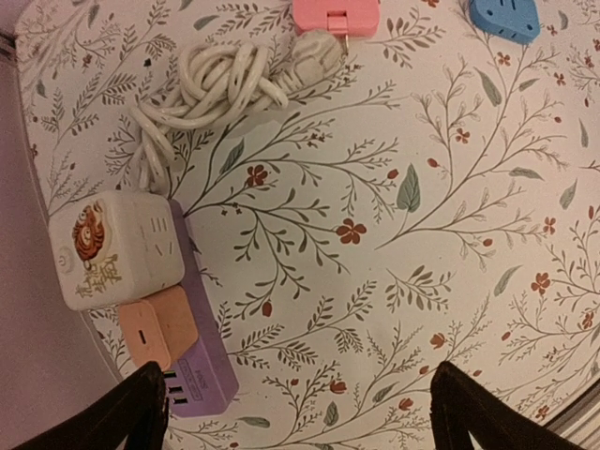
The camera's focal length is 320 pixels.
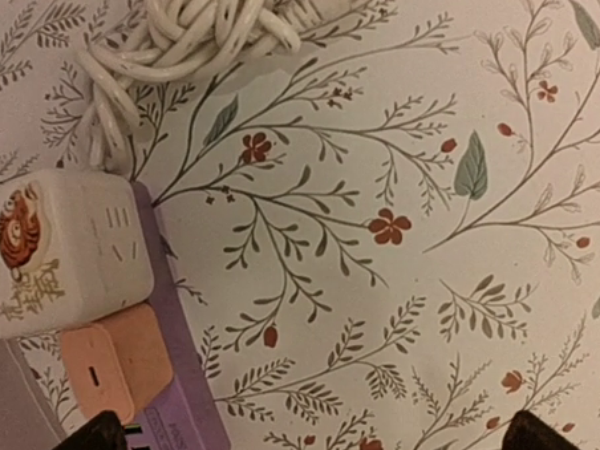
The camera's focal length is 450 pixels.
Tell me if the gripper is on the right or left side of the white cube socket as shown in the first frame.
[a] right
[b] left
a
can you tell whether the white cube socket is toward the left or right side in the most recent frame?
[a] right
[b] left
b
